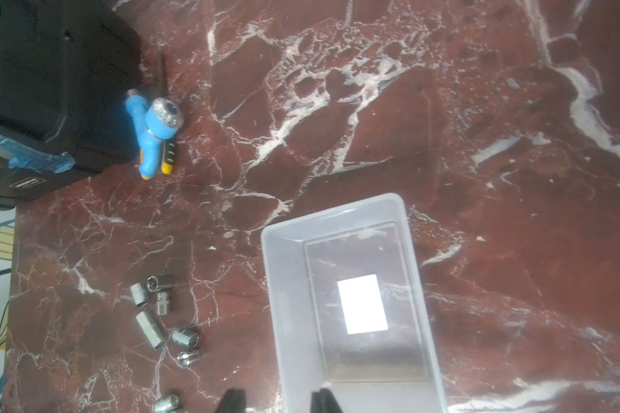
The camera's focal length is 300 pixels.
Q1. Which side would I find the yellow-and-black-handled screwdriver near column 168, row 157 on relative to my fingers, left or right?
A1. Left.

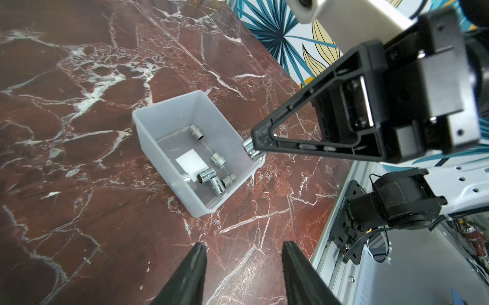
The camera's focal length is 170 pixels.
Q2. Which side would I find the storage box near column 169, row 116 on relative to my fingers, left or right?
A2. Left.

